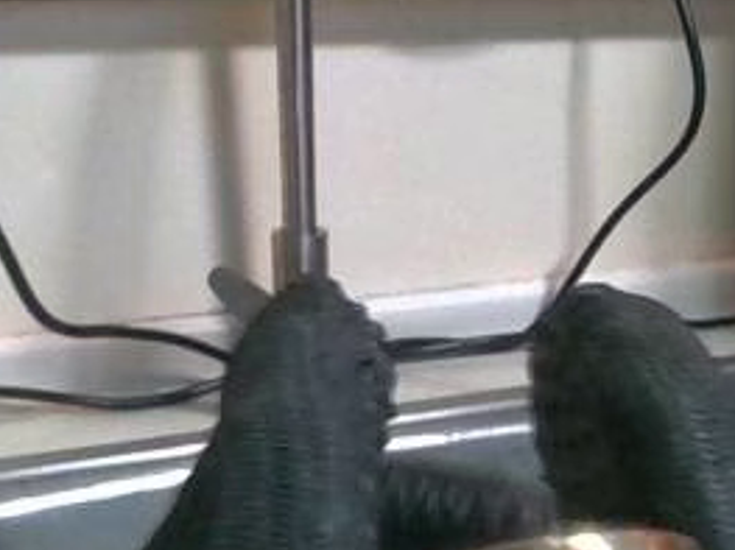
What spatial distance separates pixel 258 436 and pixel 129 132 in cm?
51.2

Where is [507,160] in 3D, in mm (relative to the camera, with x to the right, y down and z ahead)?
(76, -62, 611)

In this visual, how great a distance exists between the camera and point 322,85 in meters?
0.575

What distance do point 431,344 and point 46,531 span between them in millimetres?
225

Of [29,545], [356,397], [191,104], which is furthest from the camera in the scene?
[191,104]

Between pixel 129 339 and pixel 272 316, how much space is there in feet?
1.606

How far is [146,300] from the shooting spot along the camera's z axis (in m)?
0.588

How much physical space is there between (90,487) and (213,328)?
4.92 inches

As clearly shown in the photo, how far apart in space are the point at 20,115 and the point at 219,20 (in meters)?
0.109

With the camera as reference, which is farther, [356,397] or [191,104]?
[191,104]

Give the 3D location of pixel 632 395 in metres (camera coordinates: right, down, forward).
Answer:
(0.019, 0.009, 0.081)

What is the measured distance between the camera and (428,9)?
23.17 inches

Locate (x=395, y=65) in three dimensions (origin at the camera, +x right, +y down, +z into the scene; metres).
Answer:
(0.015, -0.109, 0.587)

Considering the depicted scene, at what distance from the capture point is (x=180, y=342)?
0.570 m

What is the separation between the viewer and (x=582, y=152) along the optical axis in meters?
0.637

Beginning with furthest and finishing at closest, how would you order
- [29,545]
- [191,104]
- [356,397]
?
[191,104]
[29,545]
[356,397]

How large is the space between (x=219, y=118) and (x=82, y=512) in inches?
8.54

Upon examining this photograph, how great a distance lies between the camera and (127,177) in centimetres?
57.3

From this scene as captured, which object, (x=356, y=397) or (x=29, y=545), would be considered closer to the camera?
(x=356, y=397)

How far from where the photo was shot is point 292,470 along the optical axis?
73mm

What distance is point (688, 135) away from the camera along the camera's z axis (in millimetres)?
574

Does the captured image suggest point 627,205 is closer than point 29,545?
No

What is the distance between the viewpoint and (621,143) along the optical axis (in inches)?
25.48
